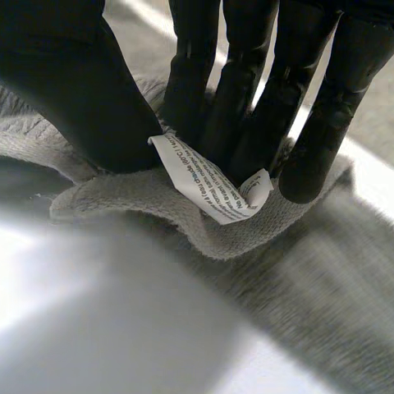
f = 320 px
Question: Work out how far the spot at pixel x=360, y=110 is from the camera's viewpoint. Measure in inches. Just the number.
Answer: 22.9

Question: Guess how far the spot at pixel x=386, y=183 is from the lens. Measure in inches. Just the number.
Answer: 19.4

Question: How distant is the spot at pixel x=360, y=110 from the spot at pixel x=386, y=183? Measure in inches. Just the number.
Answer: 6.4

